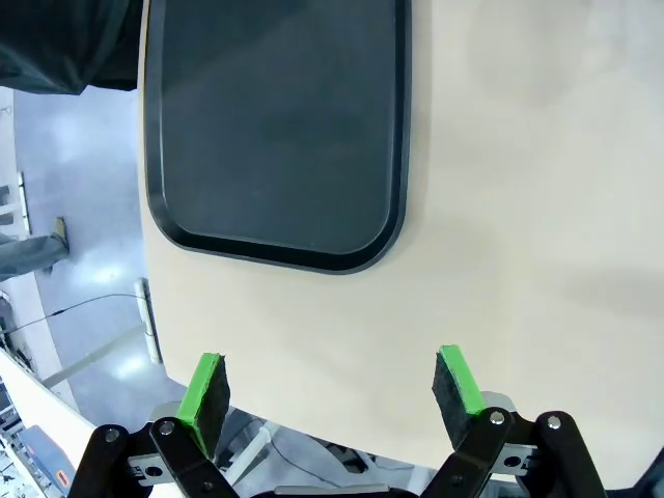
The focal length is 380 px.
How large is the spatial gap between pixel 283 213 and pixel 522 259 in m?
0.193

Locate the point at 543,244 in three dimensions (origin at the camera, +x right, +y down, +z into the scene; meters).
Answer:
(0.152, -0.008, 0.241)

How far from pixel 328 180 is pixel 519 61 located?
6.69 inches

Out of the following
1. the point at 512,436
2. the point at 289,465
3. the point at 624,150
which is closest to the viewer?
the point at 512,436

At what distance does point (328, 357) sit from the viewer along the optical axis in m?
0.338

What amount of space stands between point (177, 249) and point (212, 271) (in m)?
0.050

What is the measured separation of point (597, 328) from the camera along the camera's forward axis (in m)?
0.237

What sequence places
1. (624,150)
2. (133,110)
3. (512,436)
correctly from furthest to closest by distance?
(133,110), (624,150), (512,436)

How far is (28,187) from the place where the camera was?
2112 mm

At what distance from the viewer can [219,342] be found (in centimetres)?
39.2

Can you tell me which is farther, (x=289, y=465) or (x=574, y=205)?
(x=289, y=465)

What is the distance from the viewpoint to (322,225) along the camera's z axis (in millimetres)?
301

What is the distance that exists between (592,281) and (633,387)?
4.53 inches

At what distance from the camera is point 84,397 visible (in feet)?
8.585

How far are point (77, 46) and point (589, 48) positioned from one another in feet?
1.755

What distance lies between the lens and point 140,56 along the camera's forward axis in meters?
0.337

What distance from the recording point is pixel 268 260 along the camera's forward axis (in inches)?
12.42

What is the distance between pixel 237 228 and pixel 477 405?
0.278 metres

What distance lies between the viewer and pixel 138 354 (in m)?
1.968

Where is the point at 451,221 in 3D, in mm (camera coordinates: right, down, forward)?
(88, -24, 263)

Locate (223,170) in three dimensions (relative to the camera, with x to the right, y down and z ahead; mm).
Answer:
(-97, -76, 325)

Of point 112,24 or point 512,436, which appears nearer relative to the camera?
point 512,436

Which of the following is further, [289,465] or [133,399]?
[133,399]
